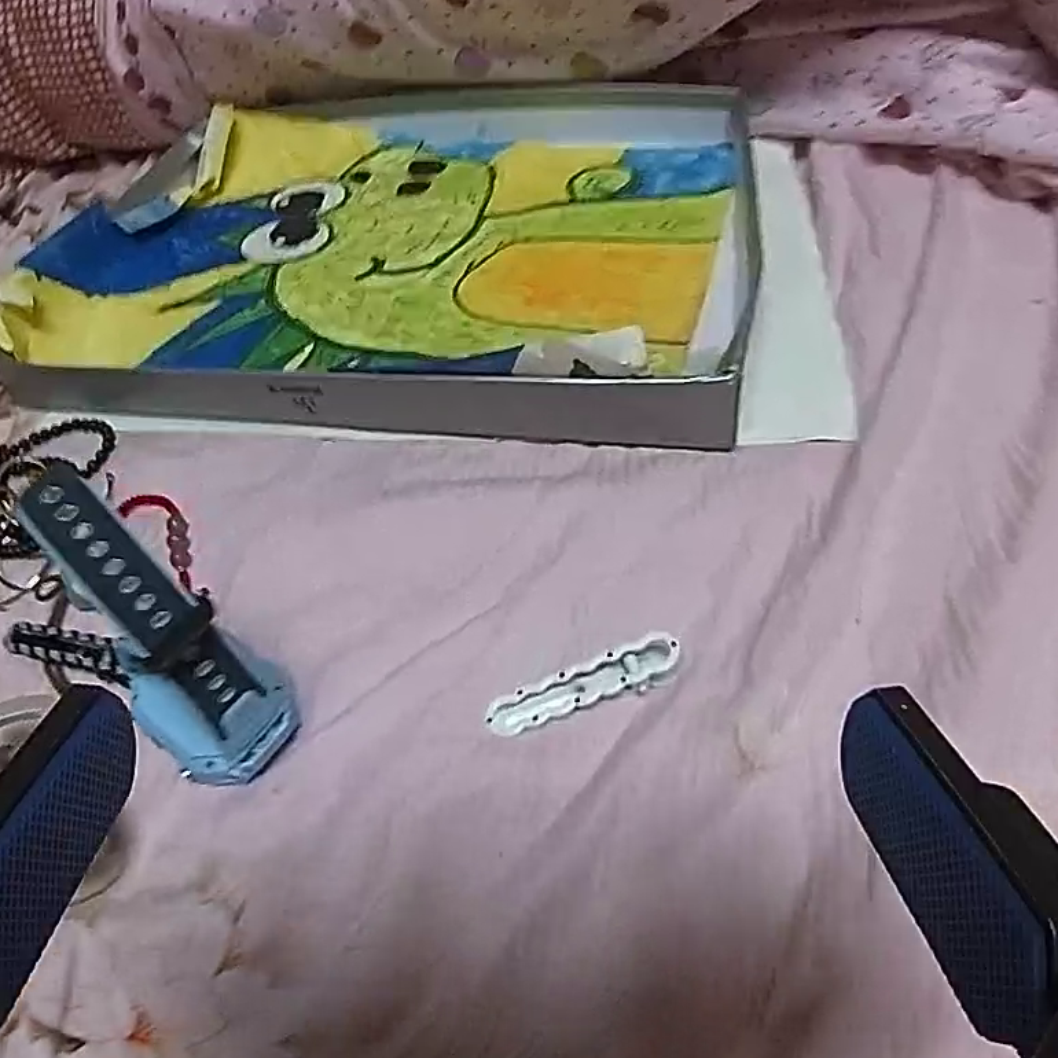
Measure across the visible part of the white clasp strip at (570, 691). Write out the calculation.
True size ~ 5.9 cm
Opposite edges: (485, 722), (681, 652)
Size in the image = sqrt((681 - 485)**2 + (722 - 652)**2) = 208 px
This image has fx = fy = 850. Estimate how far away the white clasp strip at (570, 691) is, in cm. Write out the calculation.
Distance from the camera = focal length * true size / size in the image = 850 * 5.9 / 208 = 24.1 cm
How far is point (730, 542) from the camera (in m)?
0.259
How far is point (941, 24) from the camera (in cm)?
38.6
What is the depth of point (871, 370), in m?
0.300
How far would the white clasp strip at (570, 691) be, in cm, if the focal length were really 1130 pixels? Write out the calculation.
Distance from the camera = focal length * true size / size in the image = 1130 * 5.9 / 208 = 32.1 cm
